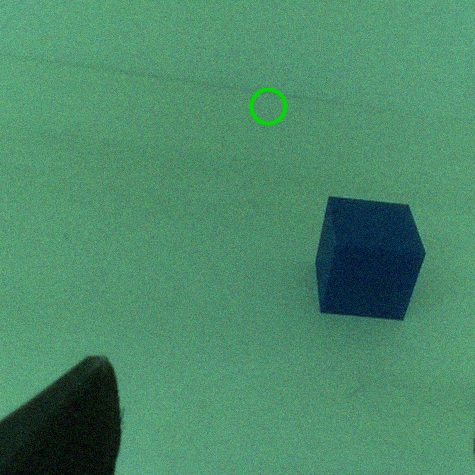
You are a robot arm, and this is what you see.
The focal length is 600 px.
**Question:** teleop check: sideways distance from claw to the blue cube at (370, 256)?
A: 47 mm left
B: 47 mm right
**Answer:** B

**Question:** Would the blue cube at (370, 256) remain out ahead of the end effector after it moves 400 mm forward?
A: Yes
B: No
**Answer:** B

